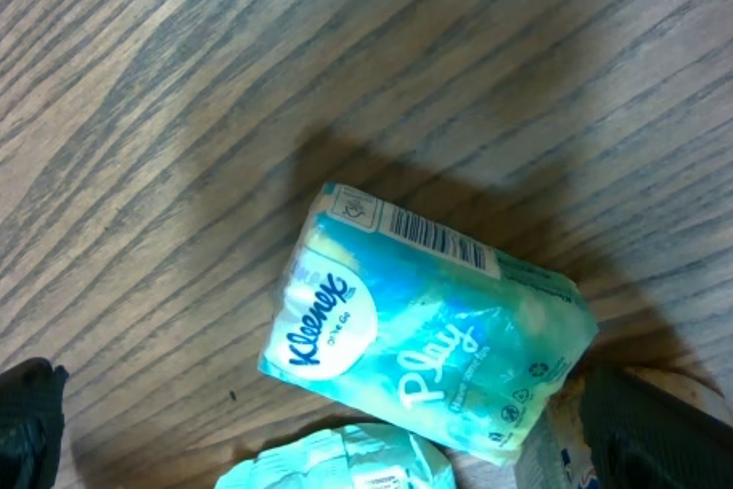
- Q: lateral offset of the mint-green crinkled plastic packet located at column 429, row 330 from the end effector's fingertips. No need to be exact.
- 0.02 m right
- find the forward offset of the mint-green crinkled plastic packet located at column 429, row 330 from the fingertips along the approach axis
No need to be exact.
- around 0.03 m
